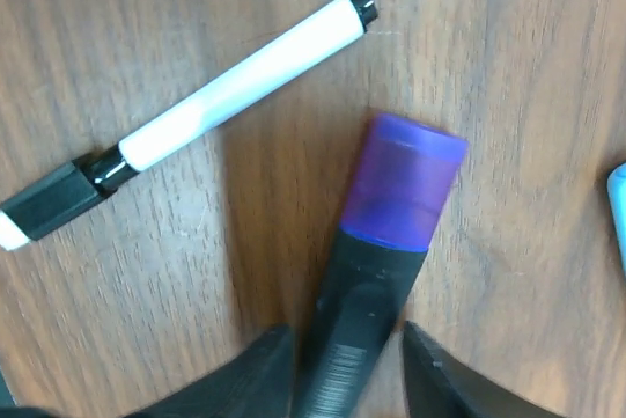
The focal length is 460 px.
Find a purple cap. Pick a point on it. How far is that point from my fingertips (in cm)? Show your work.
Where the fingertips would meet: at (343, 333), depth ≈ 14.9 cm
Purple cap: at (410, 161), depth ≈ 11.6 cm
Forward = object depth − fingertip depth = 11.6 − 14.9 = -3.3 cm
Right of the fingertips ≈ 1.7 cm
Down from the fingertips ≈ -4.8 cm
Total distance = √(forward² + right² + down²) = √((-3.3)² + 1.7² + (-4.8)²) = 6.1 cm
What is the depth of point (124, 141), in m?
0.11
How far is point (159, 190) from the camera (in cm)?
12.7
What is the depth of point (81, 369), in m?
0.15
